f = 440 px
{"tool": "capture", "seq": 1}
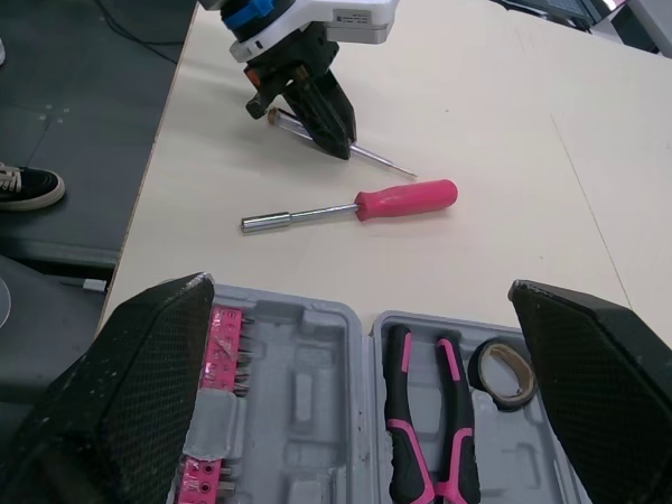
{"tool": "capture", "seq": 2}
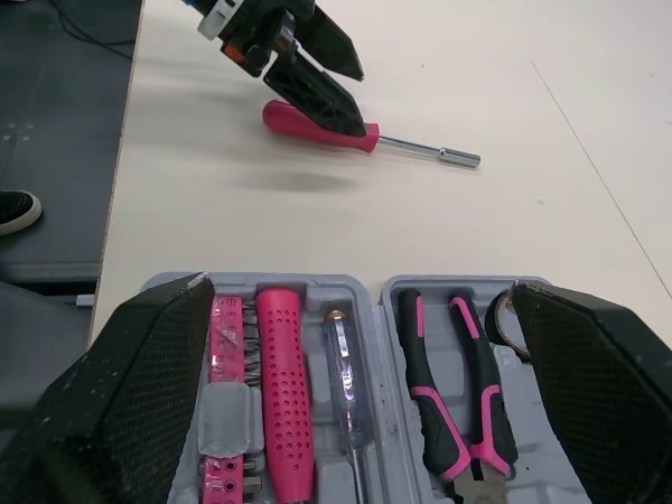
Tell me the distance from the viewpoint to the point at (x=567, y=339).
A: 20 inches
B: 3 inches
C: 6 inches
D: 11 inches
B: 3 inches
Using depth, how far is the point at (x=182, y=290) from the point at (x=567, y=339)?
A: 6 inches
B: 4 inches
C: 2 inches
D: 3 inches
D: 3 inches
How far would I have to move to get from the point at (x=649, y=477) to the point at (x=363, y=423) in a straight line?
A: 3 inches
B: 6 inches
B: 6 inches
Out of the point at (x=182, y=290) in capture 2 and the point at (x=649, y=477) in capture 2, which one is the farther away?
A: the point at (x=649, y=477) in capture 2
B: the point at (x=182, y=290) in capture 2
B: the point at (x=182, y=290) in capture 2
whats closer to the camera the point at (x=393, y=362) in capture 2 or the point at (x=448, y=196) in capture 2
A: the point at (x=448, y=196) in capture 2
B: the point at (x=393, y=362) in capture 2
B: the point at (x=393, y=362) in capture 2
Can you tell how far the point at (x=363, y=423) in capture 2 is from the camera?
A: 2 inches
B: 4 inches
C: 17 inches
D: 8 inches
D: 8 inches
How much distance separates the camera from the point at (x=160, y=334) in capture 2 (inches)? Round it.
3 inches
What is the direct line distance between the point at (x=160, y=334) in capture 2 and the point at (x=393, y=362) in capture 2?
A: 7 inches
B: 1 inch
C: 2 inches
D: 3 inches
A: 7 inches
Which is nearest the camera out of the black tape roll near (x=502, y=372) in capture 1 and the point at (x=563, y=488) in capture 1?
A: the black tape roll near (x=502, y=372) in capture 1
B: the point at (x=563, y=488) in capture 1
B: the point at (x=563, y=488) in capture 1
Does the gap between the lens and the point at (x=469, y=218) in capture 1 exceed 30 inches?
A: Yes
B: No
B: No
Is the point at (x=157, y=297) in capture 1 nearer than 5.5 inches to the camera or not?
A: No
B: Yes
B: Yes
